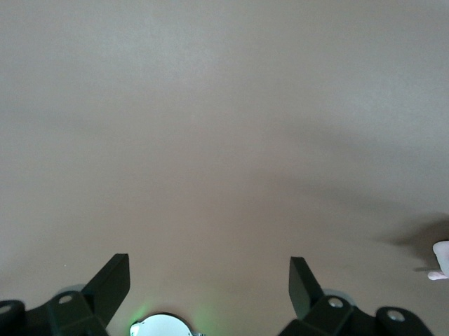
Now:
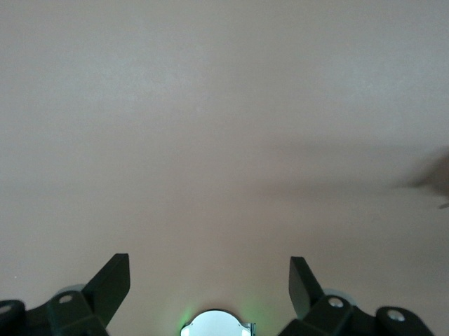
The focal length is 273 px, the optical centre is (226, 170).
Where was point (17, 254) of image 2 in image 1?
out of view
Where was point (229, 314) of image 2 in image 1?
[181, 321]
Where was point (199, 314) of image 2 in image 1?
[151, 315]
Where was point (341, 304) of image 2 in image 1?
on the gripper
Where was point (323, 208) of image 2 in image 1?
[297, 244]
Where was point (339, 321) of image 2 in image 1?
on the gripper
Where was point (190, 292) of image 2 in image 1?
[147, 293]
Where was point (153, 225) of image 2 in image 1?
[123, 221]
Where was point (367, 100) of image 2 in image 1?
[372, 147]
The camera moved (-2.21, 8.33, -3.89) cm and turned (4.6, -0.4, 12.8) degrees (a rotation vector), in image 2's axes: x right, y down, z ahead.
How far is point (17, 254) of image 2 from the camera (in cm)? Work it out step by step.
Same point in image 1: out of view, so can't triangulate
Estimated depth ≈ 67.8 cm
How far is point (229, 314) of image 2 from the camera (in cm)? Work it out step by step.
Same point in image 1: (181, 321)
Lens distortion: small
Corrected for the turn = (181, 321) rotated by (-4.6, 0.4, -12.8) degrees = (220, 357)
Shift in y = 357 - 314 = 43 px
Pixels from centre = 357 - 170 = 187 px
Depth = (focal length × move down - pixels from centre × move ahead) / shift = (273 × 8.33 - 187 × (-3.89)) / 43 = (2274.09 - (-727.43)) / 43 = 3001.52 / 43 = 69.8 cm
